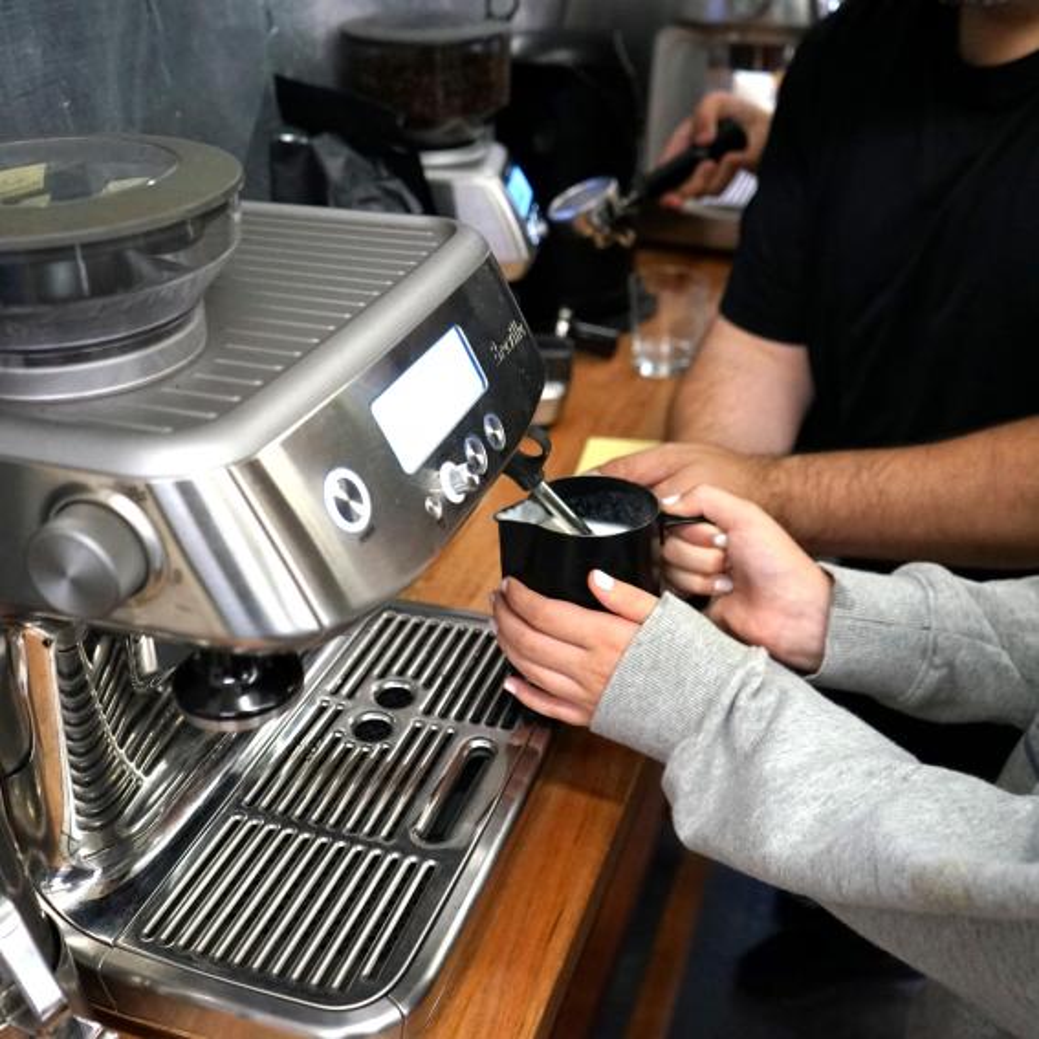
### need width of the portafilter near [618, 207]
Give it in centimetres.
It's about 6.9 centimetres across.

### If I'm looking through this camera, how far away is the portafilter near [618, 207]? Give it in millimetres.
It's roughly 1850 millimetres from the lens.

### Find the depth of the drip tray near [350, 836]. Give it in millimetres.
Depth: 1162 millimetres.

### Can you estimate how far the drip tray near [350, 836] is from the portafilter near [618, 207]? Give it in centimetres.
approx 88.9 centimetres

